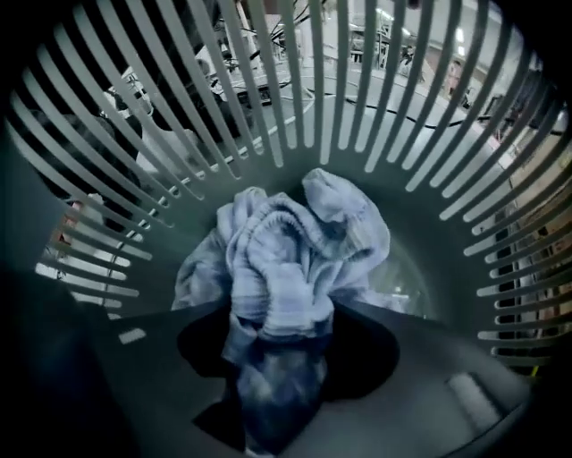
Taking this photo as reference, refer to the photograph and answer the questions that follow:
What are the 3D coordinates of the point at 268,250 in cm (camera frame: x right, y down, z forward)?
(-1.3, 1.4, 9.7)

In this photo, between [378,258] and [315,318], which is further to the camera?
[378,258]

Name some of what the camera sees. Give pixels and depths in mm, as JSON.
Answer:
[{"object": "crumpled light blue garment", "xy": [286, 259], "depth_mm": 98}]

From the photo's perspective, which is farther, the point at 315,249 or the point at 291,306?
the point at 315,249

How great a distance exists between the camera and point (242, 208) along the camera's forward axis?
4.33 inches

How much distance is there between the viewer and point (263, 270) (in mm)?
88

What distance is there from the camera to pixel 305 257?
0.327 ft

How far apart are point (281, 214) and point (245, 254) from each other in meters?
0.041

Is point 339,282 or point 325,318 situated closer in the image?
point 325,318

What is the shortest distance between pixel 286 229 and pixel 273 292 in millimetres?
48

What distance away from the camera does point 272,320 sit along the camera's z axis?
0.245 ft

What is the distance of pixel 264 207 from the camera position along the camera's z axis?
0.343ft

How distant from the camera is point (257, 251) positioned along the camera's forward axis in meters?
0.095

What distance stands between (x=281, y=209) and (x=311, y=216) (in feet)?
0.080

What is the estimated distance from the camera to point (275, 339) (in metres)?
0.075

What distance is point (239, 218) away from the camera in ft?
0.350

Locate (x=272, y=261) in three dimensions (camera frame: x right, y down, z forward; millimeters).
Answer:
(-10, 21, 94)

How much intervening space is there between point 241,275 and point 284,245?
38mm
